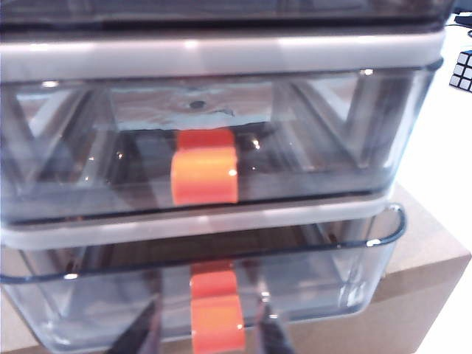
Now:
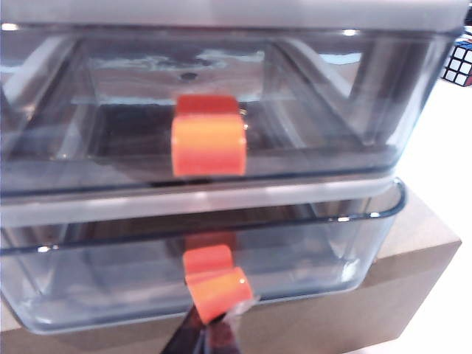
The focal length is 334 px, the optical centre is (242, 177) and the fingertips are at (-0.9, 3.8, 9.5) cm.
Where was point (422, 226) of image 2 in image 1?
[431, 240]
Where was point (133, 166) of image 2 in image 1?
[143, 192]
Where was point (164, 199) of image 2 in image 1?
[171, 223]
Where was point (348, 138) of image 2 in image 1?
[343, 162]
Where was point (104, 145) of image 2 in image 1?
[123, 168]
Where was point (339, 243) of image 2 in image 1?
[344, 267]
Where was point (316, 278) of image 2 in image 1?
[321, 302]
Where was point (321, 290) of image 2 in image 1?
[328, 314]
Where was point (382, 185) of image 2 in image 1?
[378, 206]
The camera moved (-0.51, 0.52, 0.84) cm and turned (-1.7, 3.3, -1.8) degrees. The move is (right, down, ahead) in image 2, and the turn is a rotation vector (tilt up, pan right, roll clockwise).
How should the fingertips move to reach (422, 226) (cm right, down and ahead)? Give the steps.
Same point in image 1: (431, 240)
Lens distortion: small
Corrected for the turn = (431, 240) rotated by (1.7, -3.3, 1.8) degrees = (404, 233)
Parallax in x = 404 - 422 = -18 px
Pixels from centre = 404 - 242 = 162 px
Depth = (focal length × move right - pixels from centre × move ahead) / parallax = (334 × (-0.51) - 162 × 0.84) / (-18) = (-170.34 - 136.08) / (-18) = -306.42 / (-18) = 17.0 cm
Right of the camera = (x - centre x) × depth / focal length = (422 - 242) × 17.0 / 334 = 9.2 cm
Down from the camera = (y - centre y) × depth / focal length = (226 - 177) × 17.0 / 334 = 2.5 cm
From the fingertips = (right, down, depth) - fingertips = (9.2, 2.5, 17.0) - (-0.9, 3.8, 9.5) = (10.1, -1.3, 7.5) cm
Between the fingers? no
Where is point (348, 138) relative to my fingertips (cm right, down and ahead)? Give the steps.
Same point in image 1: (343, 162)
Lens distortion: small
Corrected for the turn = (343, 162) rotated by (1.7, -3.3, 1.8) degrees = (323, 155)
Parallax in x = 323 - 348 = -25 px
Pixels from centre = 323 - 242 = 81 px
Depth = (focal length × move right - pixels from centre × move ahead) / parallax = (334 × (-0.51) - 81 × 0.84) / (-25) = (-170.34 - 68.04) / (-25) = -238.38 / (-25) = 9.5 cm
Right of the camera = (x - centre x) × depth / focal length = (348 - 242) × 9.5 / 334 = 3.0 cm
Down from the camera = (y - centre y) × depth / focal length = (138 - 177) × 9.5 / 334 = -1.1 cm
From the fingertips = (right, down, depth) - fingertips = (3.0, -1.1, 9.5) - (-0.9, 3.8, 9.5) = (3.9, -4.9, 0.0) cm
Between the fingers? no
